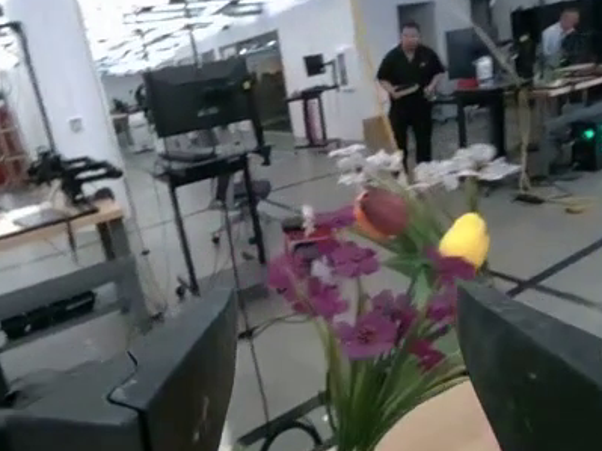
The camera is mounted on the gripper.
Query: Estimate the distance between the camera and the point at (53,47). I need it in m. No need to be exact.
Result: 3.1 m.
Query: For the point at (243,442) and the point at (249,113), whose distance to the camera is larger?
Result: The point at (249,113).
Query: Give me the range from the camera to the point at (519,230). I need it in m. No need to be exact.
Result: 3.6 m.
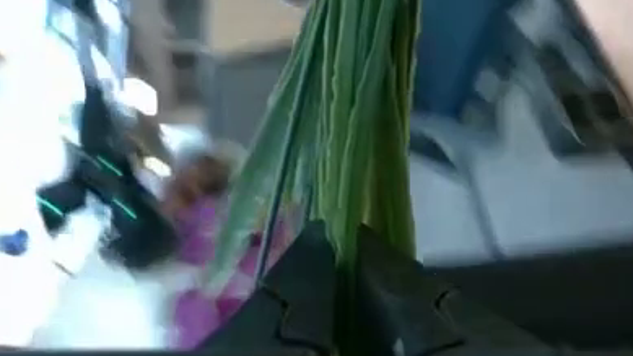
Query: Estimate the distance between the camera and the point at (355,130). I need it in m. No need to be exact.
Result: 0.1 m.
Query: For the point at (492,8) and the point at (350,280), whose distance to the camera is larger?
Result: The point at (492,8).
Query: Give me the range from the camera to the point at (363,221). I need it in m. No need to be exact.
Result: 0.1 m.
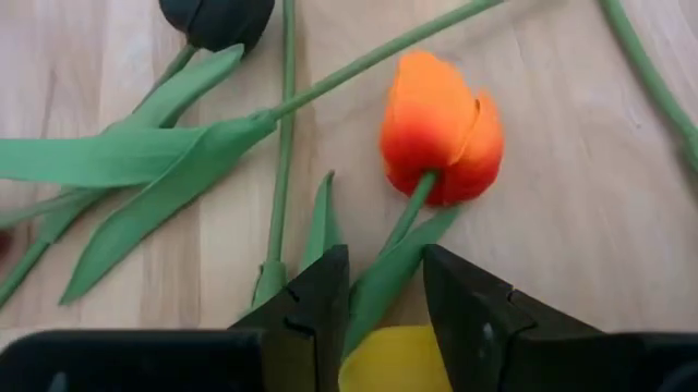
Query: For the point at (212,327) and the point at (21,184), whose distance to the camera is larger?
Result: The point at (21,184).
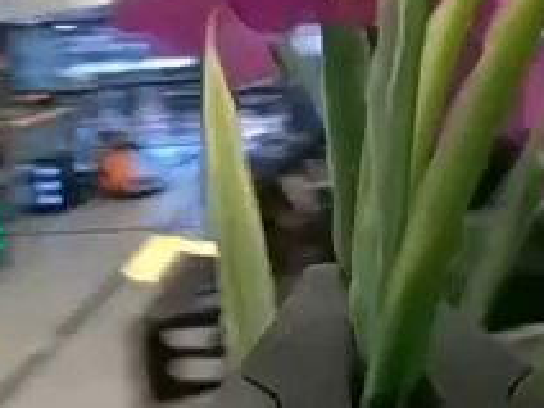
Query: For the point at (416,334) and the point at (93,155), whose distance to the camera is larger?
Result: The point at (93,155).
